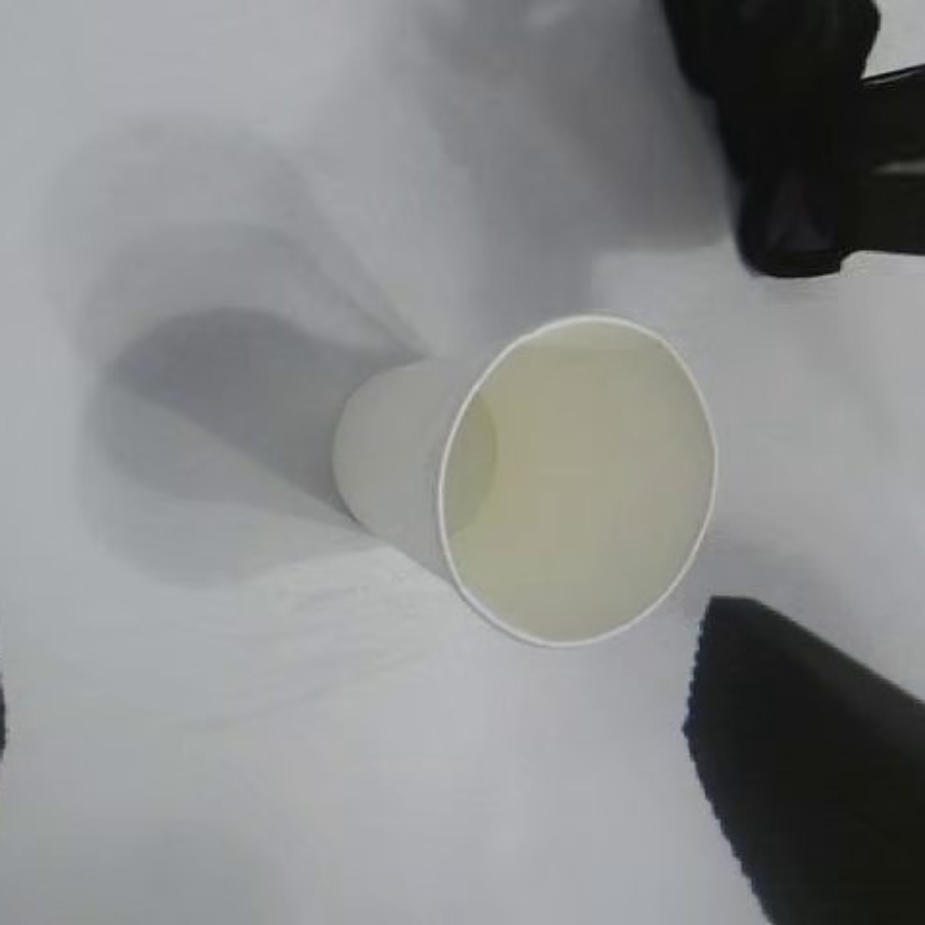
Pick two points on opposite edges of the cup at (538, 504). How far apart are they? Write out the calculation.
Real span ~ 6.4 cm
Endpoints: (493, 350), (581, 645)
Span in pixels = sqrt((581 - 493)**2 + (645 - 350)**2) = 308 px
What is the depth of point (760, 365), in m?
0.330
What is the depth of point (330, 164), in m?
0.264
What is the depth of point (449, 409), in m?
0.199
